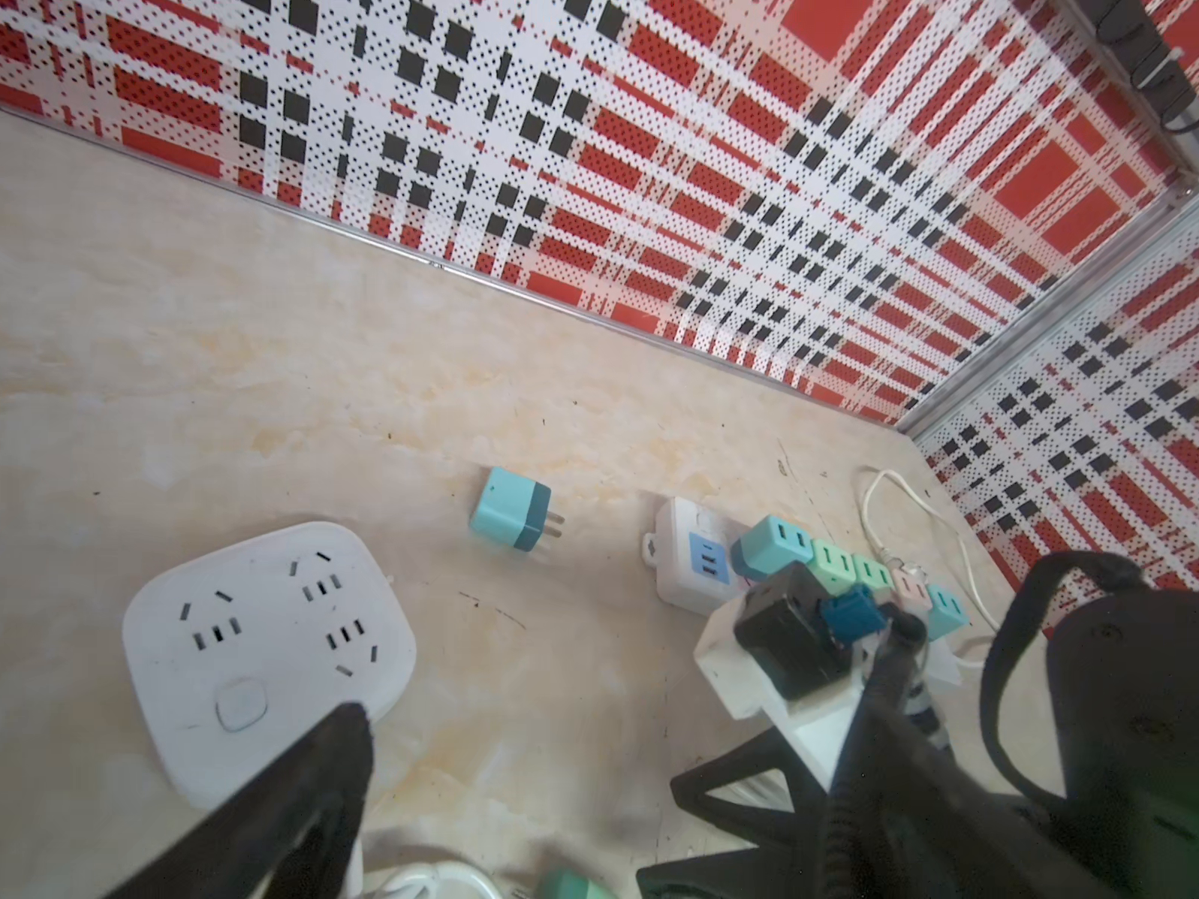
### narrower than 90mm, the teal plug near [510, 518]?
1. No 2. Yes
2. Yes

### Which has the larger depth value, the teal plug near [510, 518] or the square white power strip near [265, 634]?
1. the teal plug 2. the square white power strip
1. the teal plug

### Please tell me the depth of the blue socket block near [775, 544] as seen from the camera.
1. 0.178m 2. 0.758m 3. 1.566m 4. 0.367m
4. 0.367m

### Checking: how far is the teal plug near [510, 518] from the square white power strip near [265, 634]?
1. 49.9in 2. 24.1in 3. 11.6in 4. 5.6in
4. 5.6in

